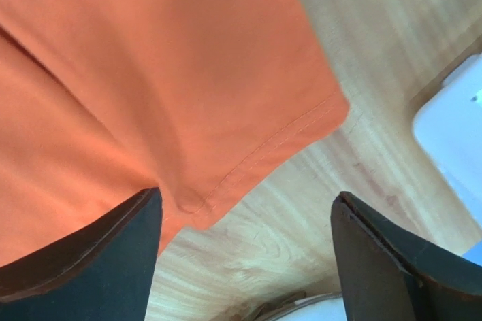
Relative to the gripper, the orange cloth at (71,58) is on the left.
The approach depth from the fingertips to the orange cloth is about fifty-five millimetres.
